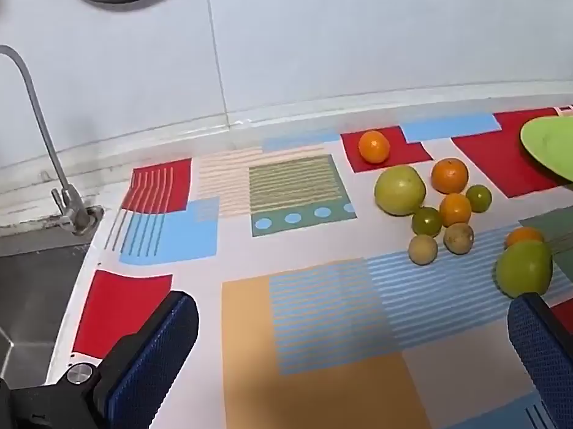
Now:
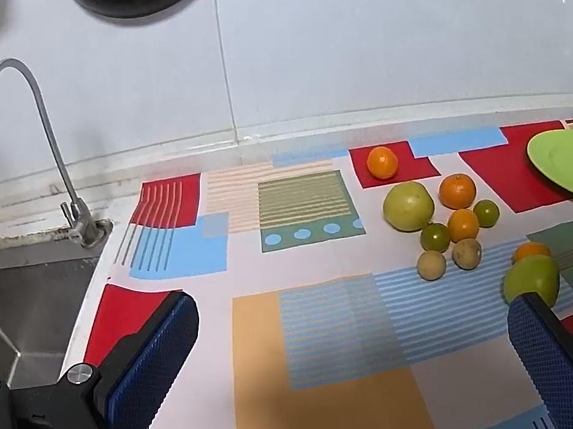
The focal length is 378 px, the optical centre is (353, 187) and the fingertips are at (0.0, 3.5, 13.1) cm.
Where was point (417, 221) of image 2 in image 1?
[408, 205]
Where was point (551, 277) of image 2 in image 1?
[544, 262]
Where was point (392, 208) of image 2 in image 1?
[383, 192]
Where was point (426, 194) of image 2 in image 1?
[418, 178]
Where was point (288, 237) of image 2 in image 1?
[279, 221]
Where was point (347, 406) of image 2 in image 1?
[338, 391]
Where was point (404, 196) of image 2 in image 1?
[395, 180]
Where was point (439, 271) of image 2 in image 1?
[430, 256]
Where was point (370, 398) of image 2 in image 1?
[361, 384]
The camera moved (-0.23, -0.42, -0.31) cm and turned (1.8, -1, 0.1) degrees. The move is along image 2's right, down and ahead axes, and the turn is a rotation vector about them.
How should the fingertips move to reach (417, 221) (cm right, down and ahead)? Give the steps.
In image 1: (408, 205)
Lens distortion: small
With the camera's turn undone = (408, 205) rotated by (-1.8, 1, -0.1) degrees = (415, 217)
Parallax in y = 217 - 221 = -4 px, too small to triangulate
Estimated depth: about 36.6 cm
Right of the camera = (x - centre x) * depth / focal length = (417 - 353) * 36.6 / 378 = 6.2 cm
Down from the camera = (y - centre y) * depth / focal length = (221 - 187) * 36.6 / 378 = 3.3 cm
From the fingertips = (right, down, depth) - fingertips = (6.2, 3.3, 36.6) - (0.0, 3.5, 13.1) = (6.2, -0.2, 23.5) cm
Between the fingers? no
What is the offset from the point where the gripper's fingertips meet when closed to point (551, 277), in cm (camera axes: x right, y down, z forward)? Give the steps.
In image 1: (544, 262)
Lens distortion: too large to triangulate
Estimated depth: about 25.9 cm
Right of the camera: about 15.4 cm
Down from the camera: about 7.0 cm
From the fingertips = (right, down, depth) - fingertips = (15.4, 7.0, 25.9) - (0.0, 3.5, 13.1) = (15.4, 3.5, 12.8) cm
Between the fingers? no
